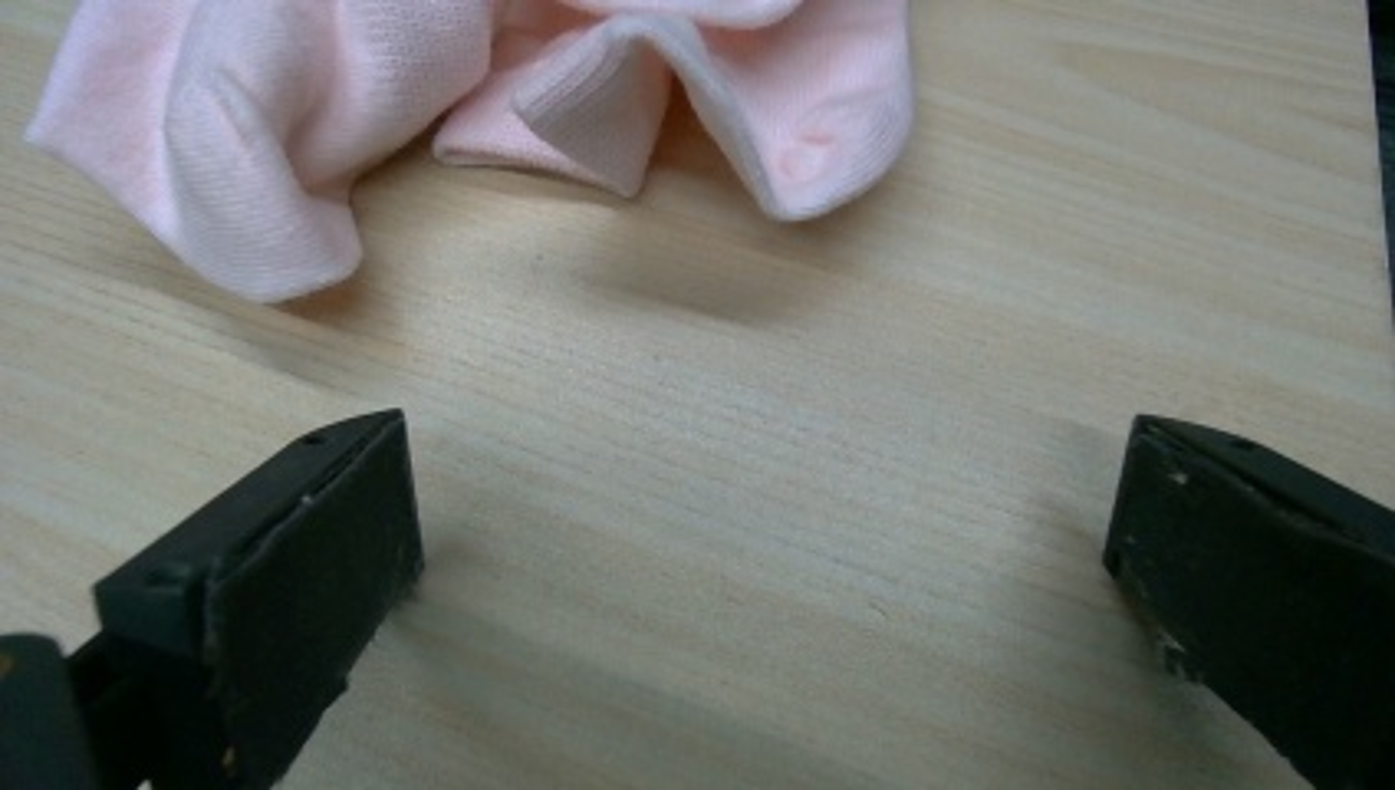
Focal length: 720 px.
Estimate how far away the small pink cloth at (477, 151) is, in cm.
11.3
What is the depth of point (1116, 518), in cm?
8.8
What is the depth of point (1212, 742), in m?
0.089
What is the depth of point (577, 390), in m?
0.110
